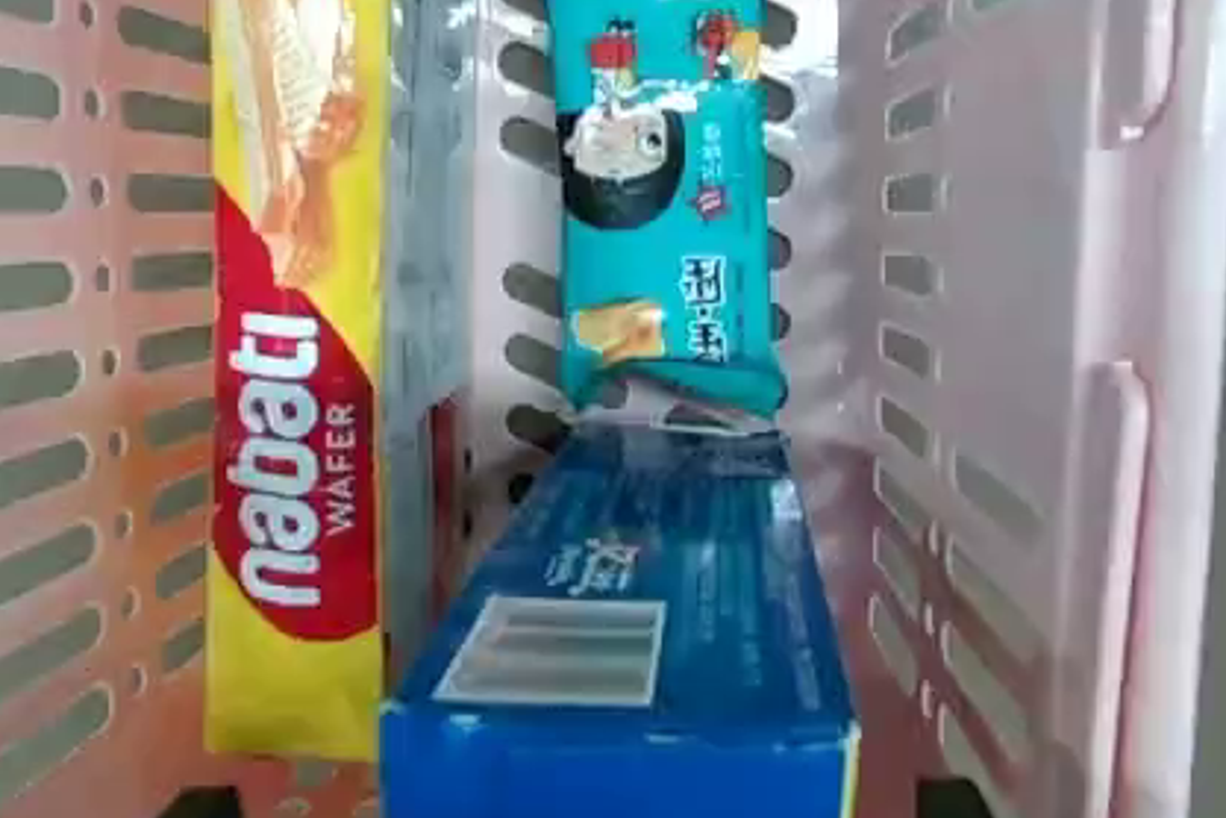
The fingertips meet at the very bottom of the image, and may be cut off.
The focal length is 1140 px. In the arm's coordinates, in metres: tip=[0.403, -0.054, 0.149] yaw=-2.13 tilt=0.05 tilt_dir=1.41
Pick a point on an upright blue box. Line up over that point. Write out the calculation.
Upright blue box: pixel (621, 769)
Spot straight below the gripper: (591, 789)
Gap right in the picture ~ 0.007 m
Gap up in the picture ~ 0.017 m
Picture right, in the arm's axes = (cos(yaw), sin(yaw)) = (cos(-2.13), sin(-2.13)) = (-0.531, -0.848)
Picture up, in the arm's axes = (-sin(yaw), cos(yaw)) = (0.848, -0.531)
Move = gap right * picture right + gap up * picture up = 0.007 * (-0.531, -0.848) + 0.017 * (0.848, -0.531) = (0.011, -0.015) m
Goal = tip + move = (0.403, -0.054) + (0.011, -0.015) = (0.414, -0.069) m
Distance to move = sqrt(0.011**2 + (-0.015)**2) = 0.019 m
Already lined up (within 0.02 m)? 0.019 < 0.02, so yes
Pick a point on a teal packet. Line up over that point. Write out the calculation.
Teal packet: pixel (657, 166)
Spot straight below the gripper: (591, 789)
Gap right in the picture ~ 0.004 m
Gap up in the picture ~ 0.090 m
Picture right, in the arm's axes = (cos(yaw), sin(yaw)) = (cos(-2.13), sin(-2.13)) = (-0.531, -0.848)
Picture up, in the arm's axes = (-sin(yaw), cos(yaw)) = (0.848, -0.531)
Move = gap right * picture right + gap up * picture up = 0.004 * (-0.531, -0.848) + 0.090 * (0.848, -0.531) = (0.074, -0.051) m
Goal = tip + move = (0.403, -0.054) + (0.074, -0.051) = (0.477, -0.105) m
Distance to move = sqrt(0.074**2 + (-0.051)**2) = 0.090 m
Already lined up (within 0.02 m)? 0.090 >= 0.02, so no
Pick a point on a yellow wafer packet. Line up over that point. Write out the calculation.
Yellow wafer packet: pixel (301, 272)
Spot straight below the gripper: (591, 789)
Gap right in the picture ~ -0.054 m
Gap up in the picture ~ 0.069 m
Picture right, in the arm's axes = (cos(yaw), sin(yaw)) = (cos(-2.13), sin(-2.13)) = (-0.531, -0.848)
Picture up, in the arm's axes = (-sin(yaw), cos(yaw)) = (0.848, -0.531)
Move = gap right * picture right + gap up * picture up = -0.054 * (-0.531, -0.848) + 0.069 * (0.848, -0.531) = (0.087, 0.009) m
Goal = tip + move = (0.403, -0.054) + (0.087, 0.009) = (0.490, -0.045) m
Distance to move = sqrt(0.087**2 + 0.009**2) = 0.087 m
Already lined up (within 0.02 m)? 0.087 >= 0.02, so no
